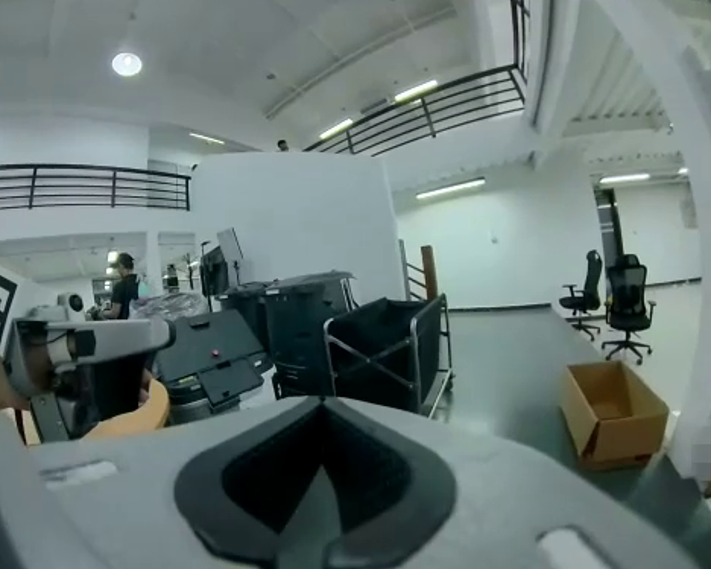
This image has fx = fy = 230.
depth check: point column 486, row 123 vs point column 243, row 85, which is farther
point column 243, row 85

Please tell me the depth of point column 342, row 273 as seen from the camera.
1.68 metres

Quick check: how far is point column 204, row 301 from point column 246, row 403?
0.89 metres

Point column 204, row 301 closer than point column 246, row 403? Answer yes or no.
no

